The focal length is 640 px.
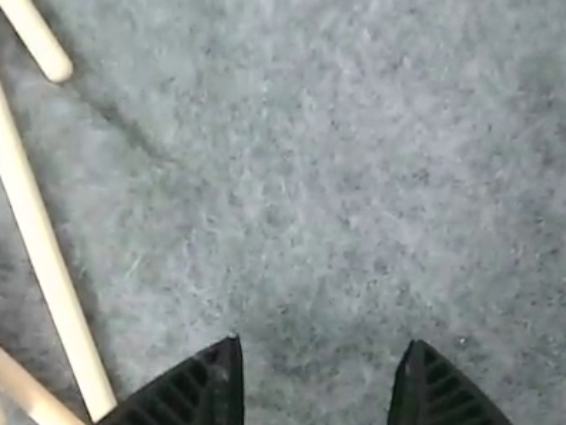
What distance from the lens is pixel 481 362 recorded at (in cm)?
14.7

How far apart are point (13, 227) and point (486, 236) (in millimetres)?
104

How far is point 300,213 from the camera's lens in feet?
0.470

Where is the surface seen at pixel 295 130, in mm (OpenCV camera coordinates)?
(3, -18, 144)

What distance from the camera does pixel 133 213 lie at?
0.450 feet

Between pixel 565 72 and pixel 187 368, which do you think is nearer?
pixel 187 368

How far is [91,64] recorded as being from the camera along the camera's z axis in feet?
0.456

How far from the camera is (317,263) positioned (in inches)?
5.63

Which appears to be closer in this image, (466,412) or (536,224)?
(466,412)

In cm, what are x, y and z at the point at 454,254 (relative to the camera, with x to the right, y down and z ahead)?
(4.0, 1.0, 14.8)

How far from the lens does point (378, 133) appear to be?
147 millimetres

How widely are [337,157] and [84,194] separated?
0.055m

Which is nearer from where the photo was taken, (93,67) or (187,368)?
(187,368)

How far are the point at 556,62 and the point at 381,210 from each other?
0.180 ft

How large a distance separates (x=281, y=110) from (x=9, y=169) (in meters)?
0.058

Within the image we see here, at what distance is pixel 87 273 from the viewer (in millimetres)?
135

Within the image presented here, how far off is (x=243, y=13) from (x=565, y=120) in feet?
0.259

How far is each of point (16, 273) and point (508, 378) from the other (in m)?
0.112

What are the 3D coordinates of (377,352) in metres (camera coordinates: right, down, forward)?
(0.021, 0.032, 0.143)

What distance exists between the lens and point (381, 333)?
0.144 metres

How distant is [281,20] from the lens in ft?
0.475
